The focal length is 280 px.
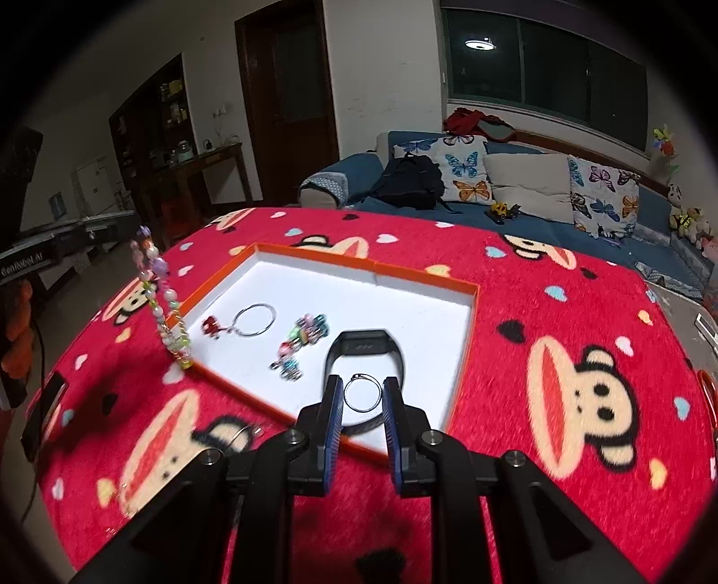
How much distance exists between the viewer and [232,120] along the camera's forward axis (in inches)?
75.59

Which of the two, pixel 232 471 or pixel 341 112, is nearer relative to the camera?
pixel 232 471

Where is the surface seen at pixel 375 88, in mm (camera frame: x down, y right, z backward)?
(-1569, 106, -1484)

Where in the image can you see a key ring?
(251, 321)

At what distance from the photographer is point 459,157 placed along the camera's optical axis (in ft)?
4.57

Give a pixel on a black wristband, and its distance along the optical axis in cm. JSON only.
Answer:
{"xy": [367, 348], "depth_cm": 23.8}

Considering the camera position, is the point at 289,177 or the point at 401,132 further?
the point at 289,177

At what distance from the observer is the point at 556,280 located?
30.5 cm

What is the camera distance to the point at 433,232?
0.42m

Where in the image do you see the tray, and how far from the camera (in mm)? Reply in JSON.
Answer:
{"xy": [372, 265], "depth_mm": 308}

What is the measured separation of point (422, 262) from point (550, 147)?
2018 millimetres

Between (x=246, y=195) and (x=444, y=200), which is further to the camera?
(x=246, y=195)

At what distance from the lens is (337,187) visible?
1.27 meters

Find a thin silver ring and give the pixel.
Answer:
(363, 378)

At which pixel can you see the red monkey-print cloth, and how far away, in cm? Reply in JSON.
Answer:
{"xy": [560, 315], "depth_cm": 25.8}

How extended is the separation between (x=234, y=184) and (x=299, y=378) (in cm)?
285.0

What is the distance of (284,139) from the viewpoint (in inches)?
82.74

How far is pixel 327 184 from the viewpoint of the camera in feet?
4.09

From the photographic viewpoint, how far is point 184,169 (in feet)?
5.36

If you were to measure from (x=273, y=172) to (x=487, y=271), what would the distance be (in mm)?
2531

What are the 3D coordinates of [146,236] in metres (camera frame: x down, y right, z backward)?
(-0.052, -0.151, -0.146)

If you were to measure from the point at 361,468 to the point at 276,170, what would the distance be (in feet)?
8.82
